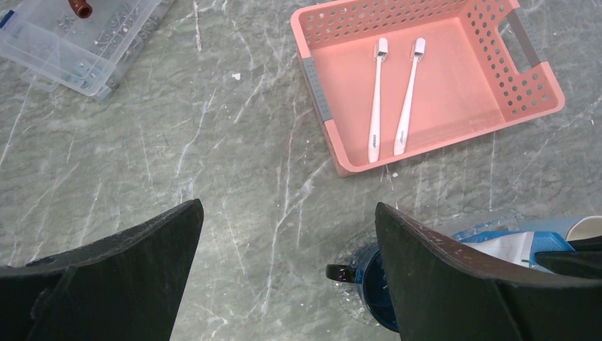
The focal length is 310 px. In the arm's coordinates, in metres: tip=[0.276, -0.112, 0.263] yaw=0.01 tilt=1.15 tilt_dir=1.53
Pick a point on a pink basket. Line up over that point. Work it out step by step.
Pink basket: at (539, 67)
Where the gripper would land: (274, 235)
Error right in the image ≈ 0.324 m
Error up in the image ≈ 0.206 m
Image right, in the arm's axes = (cos(yaw), sin(yaw)) = (cos(0.01), sin(0.01)) = (1.000, 0.010)
Image up, in the arm's axes = (-sin(yaw), cos(yaw)) = (-0.010, 1.000)
Move = error right × image right + error up × image up = 0.324 × (1.000, 0.010) + 0.206 × (-0.010, 1.000) = (0.322, 0.209) m
New position = tip + move = (0.276, -0.112) + (0.322, 0.209) = (0.598, 0.097) m
Length of the move = √(0.322² + 0.209²) = 0.384 m
Already lined up (within 0.02 m)? 0.384 ≥ 0.02, so no
